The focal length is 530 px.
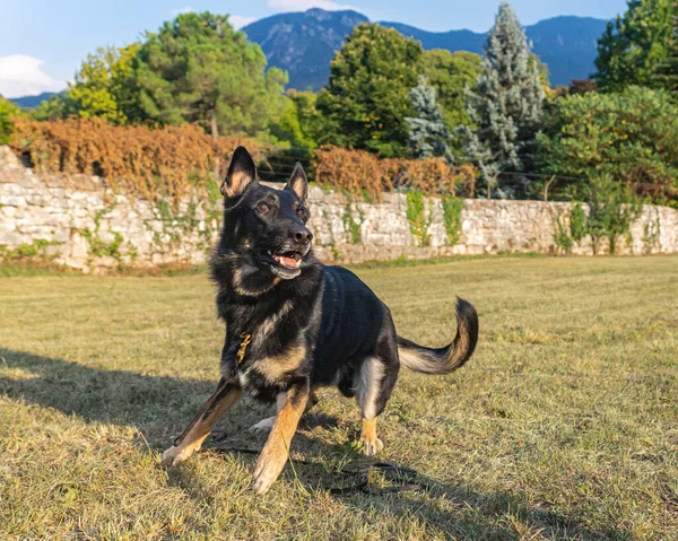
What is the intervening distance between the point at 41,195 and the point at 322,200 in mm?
8746

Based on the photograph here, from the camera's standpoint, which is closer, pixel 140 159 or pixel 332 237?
pixel 140 159

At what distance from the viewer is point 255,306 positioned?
3.08m

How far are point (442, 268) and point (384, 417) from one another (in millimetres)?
14970

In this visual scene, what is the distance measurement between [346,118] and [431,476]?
3502cm

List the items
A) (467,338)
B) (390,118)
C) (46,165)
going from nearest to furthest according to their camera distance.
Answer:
1. (467,338)
2. (46,165)
3. (390,118)

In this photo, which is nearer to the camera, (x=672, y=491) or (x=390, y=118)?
(x=672, y=491)

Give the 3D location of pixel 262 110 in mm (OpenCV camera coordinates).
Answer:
(-4867, -10239, 34031)

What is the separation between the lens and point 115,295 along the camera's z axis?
11.9 m

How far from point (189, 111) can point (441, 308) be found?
86.3ft

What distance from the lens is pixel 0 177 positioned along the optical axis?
13516 millimetres

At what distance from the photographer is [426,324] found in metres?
8.00

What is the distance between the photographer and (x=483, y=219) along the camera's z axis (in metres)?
22.4

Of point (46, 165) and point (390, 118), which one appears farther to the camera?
point (390, 118)

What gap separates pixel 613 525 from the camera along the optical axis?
2.18 m

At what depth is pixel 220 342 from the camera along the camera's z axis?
6.93m

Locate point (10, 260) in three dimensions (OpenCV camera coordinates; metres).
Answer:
(-8.40, -0.26, 13.65)

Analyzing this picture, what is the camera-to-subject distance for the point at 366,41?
123 ft

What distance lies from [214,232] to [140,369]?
11.9 metres

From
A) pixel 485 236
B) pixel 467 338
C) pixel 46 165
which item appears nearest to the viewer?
pixel 467 338

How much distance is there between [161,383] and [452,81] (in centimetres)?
3950

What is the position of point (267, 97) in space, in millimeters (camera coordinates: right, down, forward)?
(-4840, -11661, 35969)

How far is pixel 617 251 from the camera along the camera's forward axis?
82.2 feet
